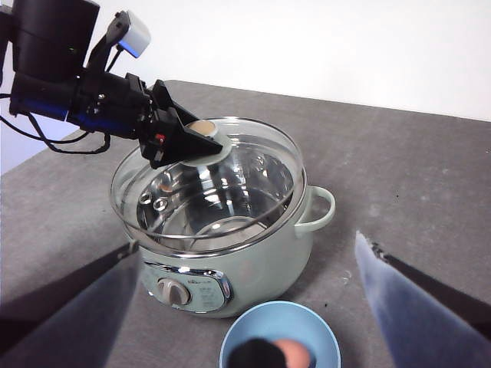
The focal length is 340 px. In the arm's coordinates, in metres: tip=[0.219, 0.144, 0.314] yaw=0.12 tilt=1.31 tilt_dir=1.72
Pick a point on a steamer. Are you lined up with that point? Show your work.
Steamer: at (268, 268)
Spot straight below the gripper: below the image
Gap right in the image: about 0.003 m
Gap up in the image: about 0.164 m
Image right, in the arm's axes = (cos(yaw), sin(yaw)) = (cos(0.12), sin(0.12)) = (0.993, 0.120)
Image up, in the arm's axes = (-sin(yaw), cos(yaw)) = (-0.120, 0.993)
Move = gap right * image right + gap up * image up = 0.003 * (0.993, 0.120) + 0.164 * (-0.120, 0.993) = (-0.017, 0.163) m
Goal = tip + move = (0.219, 0.144) + (-0.017, 0.163) = (0.202, 0.307) m
Length of the move = sqrt((-0.017)^2 + 0.163^2) = 0.164 m
Lined up (within 0.02 m)? 0.164 >= 0.02, so no
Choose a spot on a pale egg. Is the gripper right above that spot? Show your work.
Pale egg: at (293, 353)
Spot straight below the gripper: below the image
Gap right in the image: about 0.023 m
Gap up in the image: about 0.106 m
Image right, in the arm's axes = (cos(yaw), sin(yaw)) = (cos(0.12), sin(0.12)) = (0.993, 0.120)
Image up, in the arm's axes = (-sin(yaw), cos(yaw)) = (-0.120, 0.993)
Move = gap right * image right + gap up * image up = 0.023 * (0.993, 0.120) + 0.106 * (-0.120, 0.993) = (0.010, 0.108) m
Goal = tip + move = (0.219, 0.144) + (0.010, 0.108) = (0.229, 0.252) m
Length of the move = sqrt(0.010^2 + 0.108^2) = 0.108 m
Lined up (within 0.02 m)? 0.108 >= 0.02, so no
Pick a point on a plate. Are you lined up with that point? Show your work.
Plate: at (252, 326)
Spot straight below the gripper: below the image
Gap right in the image: about -0.020 m
Gap up in the image: about 0.128 m
Image right, in the arm's axes = (cos(yaw), sin(yaw)) = (cos(0.12), sin(0.12)) = (0.993, 0.120)
Image up, in the arm's axes = (-sin(yaw), cos(yaw)) = (-0.120, 0.993)
Move = gap right * image right + gap up * image up = -0.020 * (0.993, 0.120) + 0.128 * (-0.120, 0.993) = (-0.035, 0.125) m
Goal = tip + move = (0.219, 0.144) + (-0.035, 0.125) = (0.184, 0.269) m
Length of the move = sqrt((-0.035)^2 + 0.125^2) = 0.130 m
Lined up (within 0.02 m)? 0.130 >= 0.02, so no
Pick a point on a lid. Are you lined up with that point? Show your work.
Lid: at (229, 172)
Spot straight below the gripper: below the image
Gap right in the image: about -0.049 m
Gap up in the image: about 0.336 m
Image right, in the arm's axes = (cos(yaw), sin(yaw)) = (cos(0.12), sin(0.12)) = (0.993, 0.120)
Image up, in the arm's axes = (-sin(yaw), cos(yaw)) = (-0.120, 0.993)
Move = gap right * image right + gap up * image up = -0.049 * (0.993, 0.120) + 0.336 * (-0.120, 0.993) = (-0.089, 0.328) m
Goal = tip + move = (0.219, 0.144) + (-0.089, 0.328) = (0.130, 0.472) m
Length of the move = sqrt((-0.089)^2 + 0.328^2) = 0.340 m
Lined up (within 0.02 m)? 0.340 >= 0.02, so no
